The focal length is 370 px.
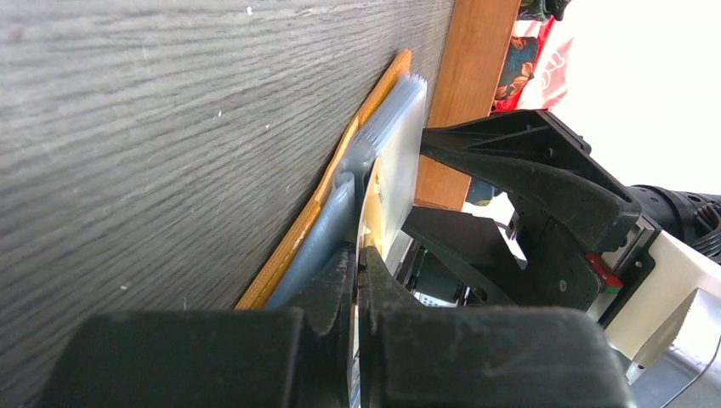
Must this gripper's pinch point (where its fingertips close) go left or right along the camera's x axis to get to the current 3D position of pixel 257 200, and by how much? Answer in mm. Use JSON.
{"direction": "left", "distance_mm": 24}

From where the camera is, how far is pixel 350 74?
0.129 meters

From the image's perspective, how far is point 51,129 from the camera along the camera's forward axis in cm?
4.4

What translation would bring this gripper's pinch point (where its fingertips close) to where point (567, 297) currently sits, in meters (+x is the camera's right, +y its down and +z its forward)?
(0.101, 0.025, 0.025)

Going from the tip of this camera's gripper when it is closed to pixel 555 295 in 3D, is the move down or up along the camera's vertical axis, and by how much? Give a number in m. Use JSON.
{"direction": "down", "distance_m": 0.027}

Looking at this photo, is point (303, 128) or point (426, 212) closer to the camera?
point (303, 128)

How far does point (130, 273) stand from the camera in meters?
0.062

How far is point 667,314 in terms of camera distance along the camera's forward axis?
13.5 centimetres

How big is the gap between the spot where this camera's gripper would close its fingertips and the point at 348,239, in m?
0.010

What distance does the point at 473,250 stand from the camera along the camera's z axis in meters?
0.217

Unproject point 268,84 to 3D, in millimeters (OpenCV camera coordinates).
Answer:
(-21, -28, 85)

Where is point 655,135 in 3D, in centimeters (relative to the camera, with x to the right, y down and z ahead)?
(46.9, -11.2, 57.6)

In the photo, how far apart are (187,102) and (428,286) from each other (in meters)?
0.427

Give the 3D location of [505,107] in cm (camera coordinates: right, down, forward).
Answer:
(17.0, -11.6, 42.7)

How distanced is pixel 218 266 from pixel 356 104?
85mm

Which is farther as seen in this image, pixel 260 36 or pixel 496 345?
pixel 260 36

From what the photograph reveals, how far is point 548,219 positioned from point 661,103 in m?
0.535

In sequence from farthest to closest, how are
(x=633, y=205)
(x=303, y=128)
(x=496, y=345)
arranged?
(x=633, y=205), (x=303, y=128), (x=496, y=345)

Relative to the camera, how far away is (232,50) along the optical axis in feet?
0.231

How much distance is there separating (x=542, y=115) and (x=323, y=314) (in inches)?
6.97

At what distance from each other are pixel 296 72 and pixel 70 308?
2.73 inches

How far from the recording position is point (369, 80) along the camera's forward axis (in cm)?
15.0

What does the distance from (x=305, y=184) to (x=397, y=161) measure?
6.0cm

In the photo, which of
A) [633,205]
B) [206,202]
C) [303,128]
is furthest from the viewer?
[633,205]

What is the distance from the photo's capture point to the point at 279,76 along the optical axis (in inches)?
3.45

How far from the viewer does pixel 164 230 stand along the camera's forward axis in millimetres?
66
